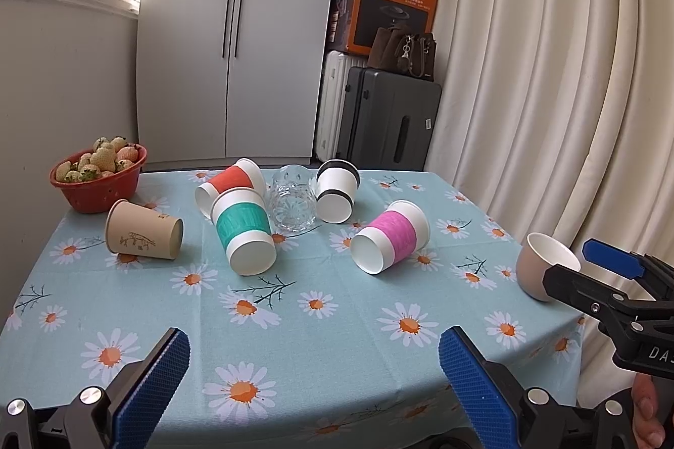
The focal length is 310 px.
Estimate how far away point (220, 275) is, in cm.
35.6
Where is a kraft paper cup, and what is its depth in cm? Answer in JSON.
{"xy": [133, 229], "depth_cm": 32.4}
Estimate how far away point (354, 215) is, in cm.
51.3
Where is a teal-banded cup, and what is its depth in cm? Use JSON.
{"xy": [240, 219], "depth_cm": 34.7}
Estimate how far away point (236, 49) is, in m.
1.349
